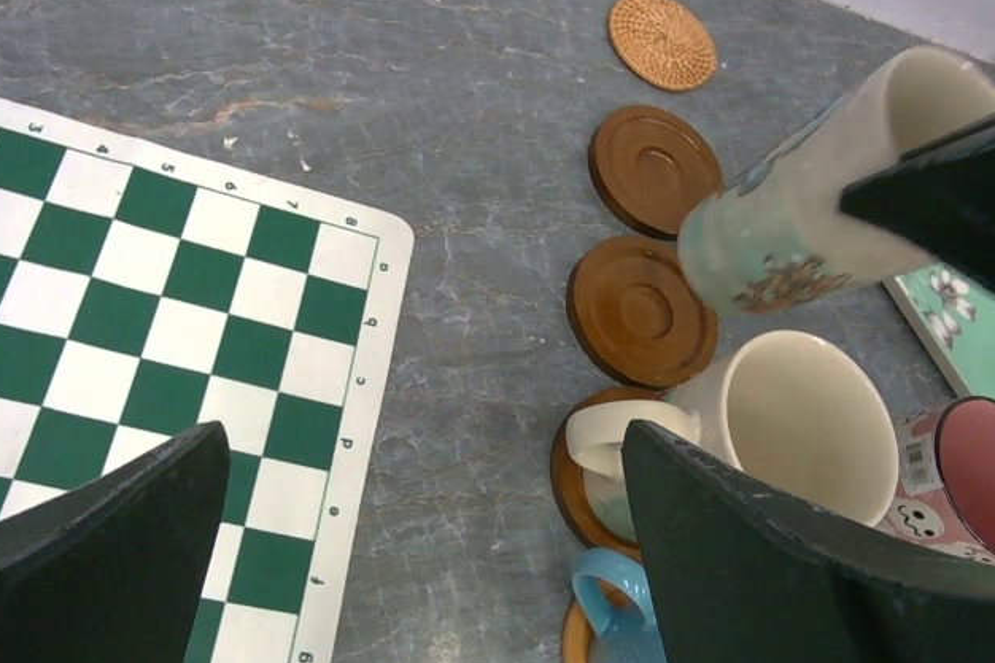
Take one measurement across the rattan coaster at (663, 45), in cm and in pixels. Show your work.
Real size ≈ 9.8 cm
Opposite edges: (614, 5), (709, 77)
Apparent size = √((709 − 614)² + (77 − 5)²) = 119 px
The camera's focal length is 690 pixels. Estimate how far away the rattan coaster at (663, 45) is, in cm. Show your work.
Distance from the camera = focal length × real size ÷ apparent size = 690 × 9.8 ÷ 119 = 56.8 cm
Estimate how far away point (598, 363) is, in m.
0.443
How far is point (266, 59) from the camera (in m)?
0.449
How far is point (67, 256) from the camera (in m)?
0.369
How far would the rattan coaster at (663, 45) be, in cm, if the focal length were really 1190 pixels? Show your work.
Distance from the camera = focal length × real size ÷ apparent size = 1190 × 9.8 ÷ 119 = 98.0 cm
